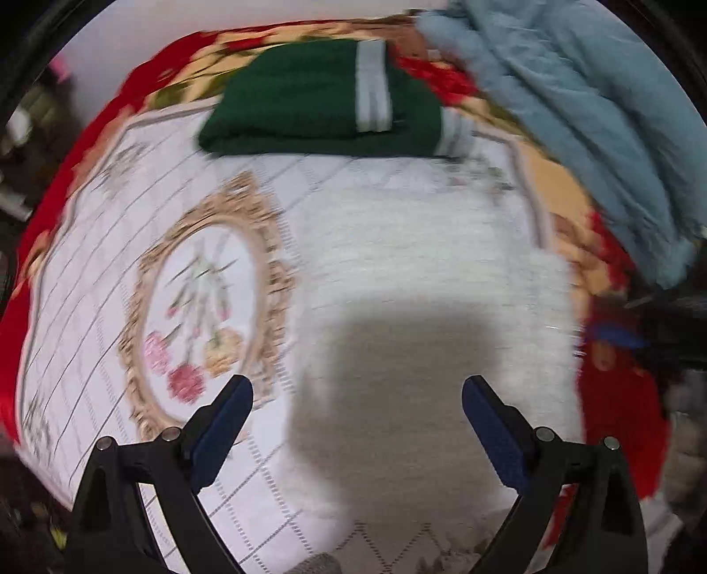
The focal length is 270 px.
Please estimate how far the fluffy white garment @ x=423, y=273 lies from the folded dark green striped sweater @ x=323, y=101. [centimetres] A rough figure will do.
24 cm.

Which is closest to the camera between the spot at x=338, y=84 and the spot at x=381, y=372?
The spot at x=381, y=372.

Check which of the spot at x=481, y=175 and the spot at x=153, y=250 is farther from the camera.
The spot at x=481, y=175.

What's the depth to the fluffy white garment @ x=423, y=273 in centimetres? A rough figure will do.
25 cm.

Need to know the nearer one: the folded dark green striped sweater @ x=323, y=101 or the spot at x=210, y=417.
The spot at x=210, y=417.

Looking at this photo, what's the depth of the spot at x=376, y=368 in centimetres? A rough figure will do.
22 cm.

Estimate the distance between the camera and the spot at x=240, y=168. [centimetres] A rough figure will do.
29 cm.

